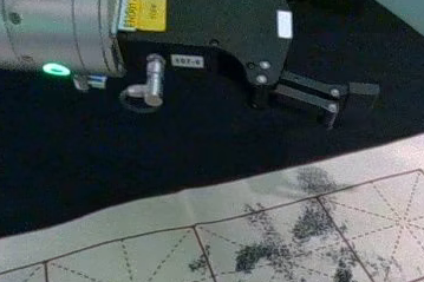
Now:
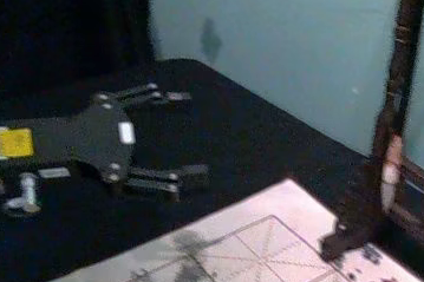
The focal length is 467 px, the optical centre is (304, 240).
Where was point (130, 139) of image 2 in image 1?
[289, 34]
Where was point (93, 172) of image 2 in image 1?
[236, 69]
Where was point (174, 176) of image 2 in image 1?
[335, 92]
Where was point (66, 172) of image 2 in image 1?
[201, 63]
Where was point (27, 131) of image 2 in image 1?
[163, 0]
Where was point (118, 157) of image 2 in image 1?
[271, 54]
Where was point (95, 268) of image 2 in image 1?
[204, 191]
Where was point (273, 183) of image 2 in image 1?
out of view
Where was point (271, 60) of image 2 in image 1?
out of view
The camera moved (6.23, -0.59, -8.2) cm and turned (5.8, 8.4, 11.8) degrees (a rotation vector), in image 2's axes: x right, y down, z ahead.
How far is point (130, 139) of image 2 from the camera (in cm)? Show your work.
Same point in image 1: (289, 34)
Lens distortion: small
With the camera's turn undone = (289, 34) rotated by (-5.8, -8.4, -11.8) degrees = (185, 98)
Disparity in x = 185 − 130 = 55 px
Pixels from centre = 185 − 304 = -119 px
Depth = (focal length × move right − pixels from centre × move ahead) ÷ disparity = (467 × 6.23 − (-119) × (-8.2)) ÷ 55 = (2909.41 − 975.8) ÷ 55 = 1933.61 ÷ 55 = 35.2 cm
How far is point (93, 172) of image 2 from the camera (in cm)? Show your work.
Same point in image 1: (236, 69)
Lens distortion: small
With the camera's turn undone = (236, 69) rotated by (-5.8, -8.4, -11.8) degrees = (138, 140)
Disparity in x = 138 − 93 = 45 px
Pixels from centre = 138 − 304 = -166 px
Depth = (focal length × move right − pixels from centre × move ahead) ÷ disparity = (467 × 6.23 − (-166) × (-8.2)) ÷ 45 = (2909.41 − 1361.2) ÷ 45 = 1548.21 ÷ 45 = 34.4 cm
